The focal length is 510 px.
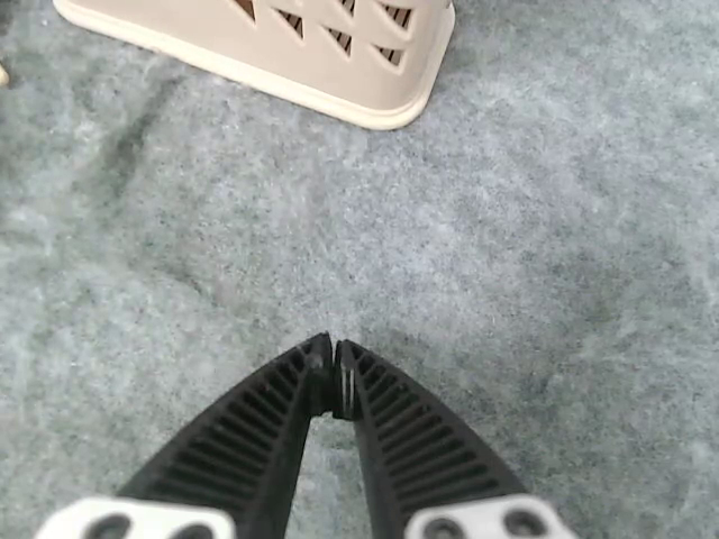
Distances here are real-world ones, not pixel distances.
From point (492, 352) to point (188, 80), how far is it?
14.2cm

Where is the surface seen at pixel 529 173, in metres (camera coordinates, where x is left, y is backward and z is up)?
(-0.057, -0.184, 0.035)

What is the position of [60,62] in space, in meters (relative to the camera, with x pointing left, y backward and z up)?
(0.110, -0.179, 0.074)

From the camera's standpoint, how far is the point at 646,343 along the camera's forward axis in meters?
0.17

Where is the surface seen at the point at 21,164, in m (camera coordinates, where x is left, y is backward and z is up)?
(0.115, -0.167, 0.035)

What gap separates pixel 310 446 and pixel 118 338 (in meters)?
0.07

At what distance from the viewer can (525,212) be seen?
0.18m

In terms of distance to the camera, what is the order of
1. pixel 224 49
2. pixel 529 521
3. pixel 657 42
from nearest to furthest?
pixel 529 521
pixel 224 49
pixel 657 42

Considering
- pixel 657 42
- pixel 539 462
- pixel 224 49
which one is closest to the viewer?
pixel 539 462

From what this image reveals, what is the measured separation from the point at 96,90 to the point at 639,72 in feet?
0.67

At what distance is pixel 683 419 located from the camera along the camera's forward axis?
6.30 inches

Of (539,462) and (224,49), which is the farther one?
(224,49)

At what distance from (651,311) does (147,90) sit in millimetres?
189

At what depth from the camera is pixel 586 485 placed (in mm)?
151

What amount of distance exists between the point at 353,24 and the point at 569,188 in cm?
9.4

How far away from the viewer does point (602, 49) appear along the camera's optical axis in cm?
20.3

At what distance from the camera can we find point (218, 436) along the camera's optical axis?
9.0 cm

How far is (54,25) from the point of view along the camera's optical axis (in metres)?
0.18

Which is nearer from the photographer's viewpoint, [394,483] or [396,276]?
[394,483]

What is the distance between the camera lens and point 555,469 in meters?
0.15

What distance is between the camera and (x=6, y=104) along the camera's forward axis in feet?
0.57

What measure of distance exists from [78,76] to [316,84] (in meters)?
0.08

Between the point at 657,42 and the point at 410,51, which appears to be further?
the point at 657,42
